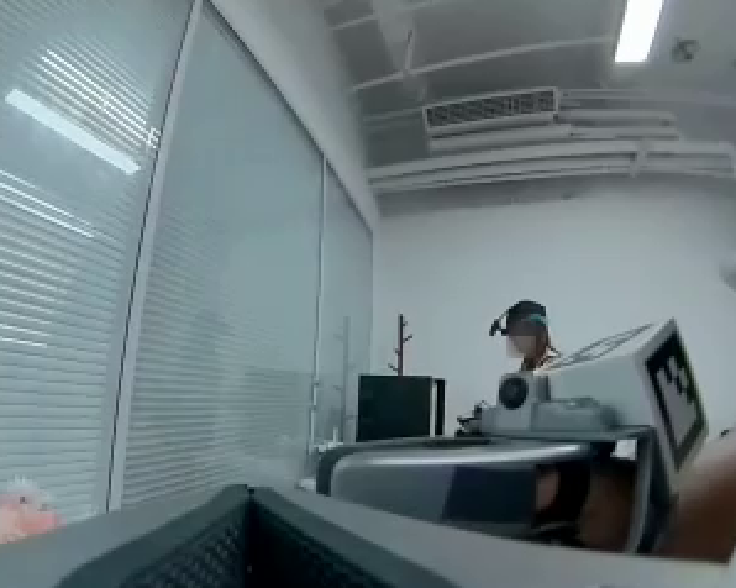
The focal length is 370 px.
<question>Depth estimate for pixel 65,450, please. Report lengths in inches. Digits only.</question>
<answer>20.2</answer>
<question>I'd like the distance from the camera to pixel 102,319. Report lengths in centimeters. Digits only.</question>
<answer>62.1</answer>
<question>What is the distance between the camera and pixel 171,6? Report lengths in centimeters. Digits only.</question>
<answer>84.3</answer>
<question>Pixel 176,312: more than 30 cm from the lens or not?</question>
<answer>Yes.</answer>
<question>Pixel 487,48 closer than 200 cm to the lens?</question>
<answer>No.</answer>
